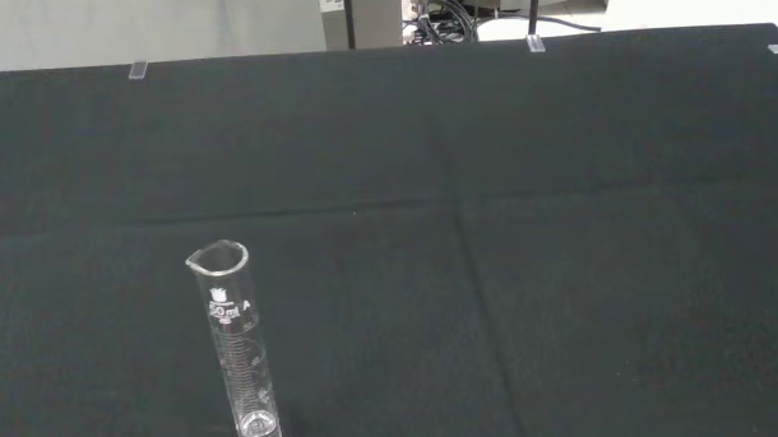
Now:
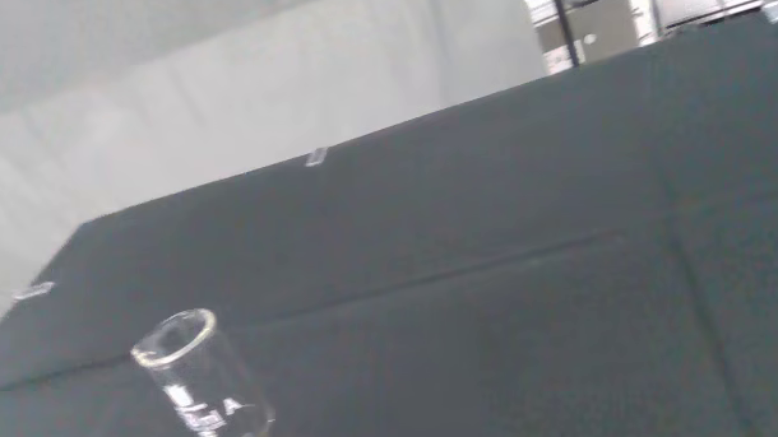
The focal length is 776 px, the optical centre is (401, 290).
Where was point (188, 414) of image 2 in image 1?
[220, 307]
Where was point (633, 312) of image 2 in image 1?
[427, 264]
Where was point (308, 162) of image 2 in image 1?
[130, 74]
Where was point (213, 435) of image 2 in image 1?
[229, 321]
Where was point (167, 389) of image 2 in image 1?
[214, 290]
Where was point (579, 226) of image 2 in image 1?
[388, 191]
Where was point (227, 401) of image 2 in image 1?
[245, 302]
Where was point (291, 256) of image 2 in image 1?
[130, 165]
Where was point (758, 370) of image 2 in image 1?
[503, 314]
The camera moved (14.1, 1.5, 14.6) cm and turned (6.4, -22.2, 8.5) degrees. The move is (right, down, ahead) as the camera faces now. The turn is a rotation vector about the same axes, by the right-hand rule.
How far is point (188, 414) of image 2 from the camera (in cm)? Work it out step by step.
In image 1: (220, 307)
Lens distortion: small
Corrected for the turn = (220, 307) rotated by (-6.4, 22.2, -8.5) degrees = (535, 398)
Disparity in x = 535 - 188 = 347 px
Pixels from centre = 535 - 401 = 134 px
Depth = (focal length * move right - pixels from centre * move ahead) / disparity = (776 * 14.1 - 134 * 14.6) / 347 = (10941.6 - 1956.4) / 347 = 8985.2 / 347 = 25.9 cm
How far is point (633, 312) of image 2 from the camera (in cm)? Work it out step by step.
In image 1: (427, 264)
Lens distortion: small
Corrected for the turn = (427, 264) rotated by (-6.4, 22.2, -8.5) degrees = (750, 325)
Disparity in x = 750 - 633 = 117 px
Pixels from centre = 750 - 401 = 349 px
Depth = (focal length * move right - pixels from centre * move ahead) / disparity = (776 * 14.1 - 349 * 14.6) / 117 = (10941.6 - 5095.4) / 117 = 5846.2 / 117 = 50.0 cm
